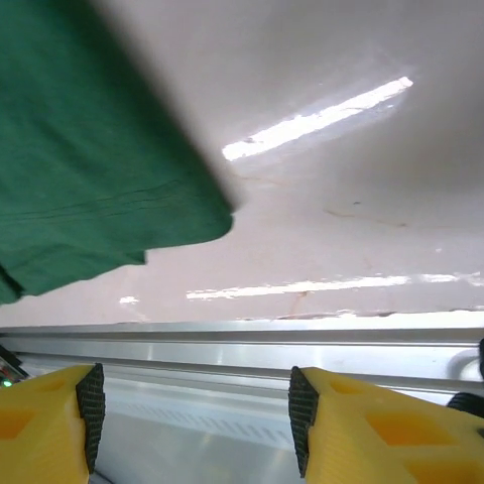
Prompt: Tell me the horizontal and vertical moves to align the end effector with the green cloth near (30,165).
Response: Left: 63 mm; up: 31 mm

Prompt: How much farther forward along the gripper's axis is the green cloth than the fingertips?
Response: Around 77 mm

